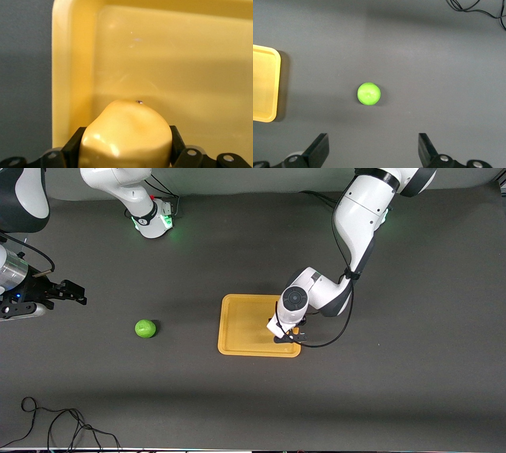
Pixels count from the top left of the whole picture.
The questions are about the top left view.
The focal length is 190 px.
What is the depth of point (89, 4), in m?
0.147
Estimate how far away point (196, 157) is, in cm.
10.7
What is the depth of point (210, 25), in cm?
16.2
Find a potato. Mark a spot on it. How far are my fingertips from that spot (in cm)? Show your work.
Where the fingertips would meet: at (128, 142), depth: about 16.4 cm
Potato: at (124, 142), depth: about 11.9 cm
Forward = object depth - fingertip depth = 11.9 - 16.4 = -4.5 cm
Right of the fingertips: about 0.1 cm
Down from the fingertips: about -1.7 cm
Distance = sqrt(forward^2 + right^2 + down^2) = sqrt((-4.5)^2 + 0.1^2 + (-1.7)^2) = 4.8 cm
